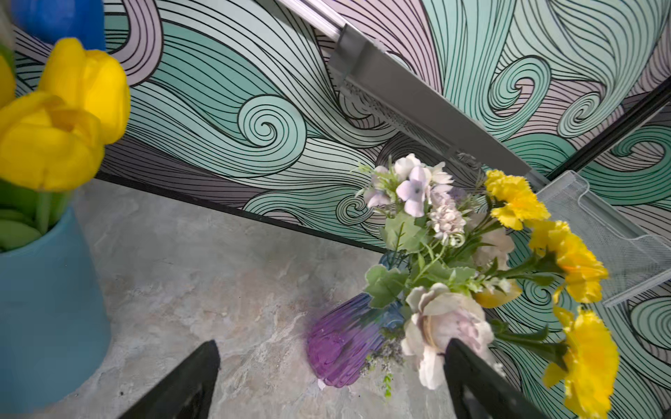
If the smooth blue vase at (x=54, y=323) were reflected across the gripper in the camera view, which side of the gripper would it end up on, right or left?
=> Right.
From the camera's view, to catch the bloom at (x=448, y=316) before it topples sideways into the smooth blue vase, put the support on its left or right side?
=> Left.
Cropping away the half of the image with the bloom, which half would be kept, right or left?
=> Left.
